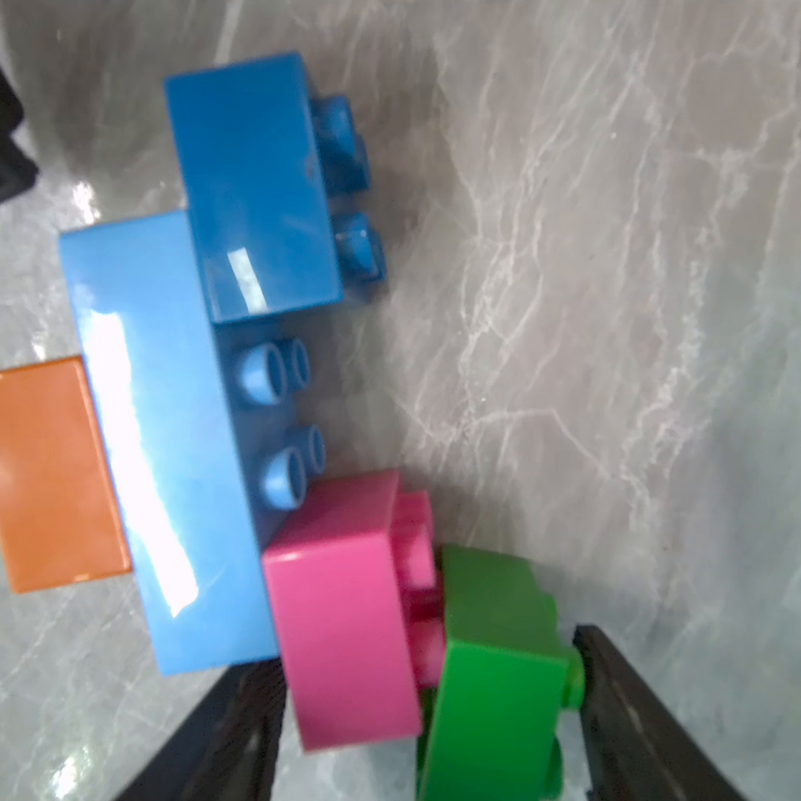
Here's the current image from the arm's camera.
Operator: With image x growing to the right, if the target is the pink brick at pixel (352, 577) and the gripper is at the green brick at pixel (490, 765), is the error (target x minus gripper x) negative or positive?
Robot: negative
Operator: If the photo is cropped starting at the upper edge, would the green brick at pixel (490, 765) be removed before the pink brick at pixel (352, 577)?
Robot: no
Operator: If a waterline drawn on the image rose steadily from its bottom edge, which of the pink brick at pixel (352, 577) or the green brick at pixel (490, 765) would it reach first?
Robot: the green brick
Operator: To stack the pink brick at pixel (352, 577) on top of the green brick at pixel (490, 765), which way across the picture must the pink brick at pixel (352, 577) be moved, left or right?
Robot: right
